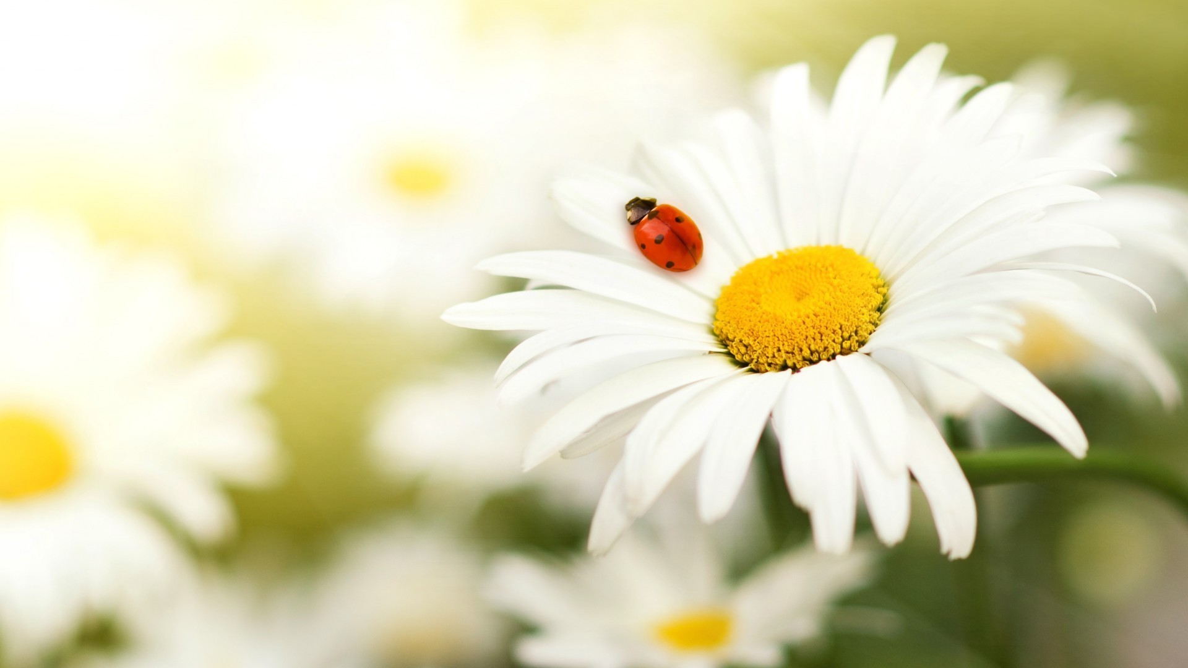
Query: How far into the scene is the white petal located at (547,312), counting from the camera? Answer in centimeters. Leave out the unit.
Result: 10.3
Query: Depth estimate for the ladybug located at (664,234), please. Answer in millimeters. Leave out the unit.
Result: 110
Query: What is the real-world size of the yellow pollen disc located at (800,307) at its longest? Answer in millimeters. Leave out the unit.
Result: 14
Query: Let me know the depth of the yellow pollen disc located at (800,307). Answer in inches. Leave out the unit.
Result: 4.1
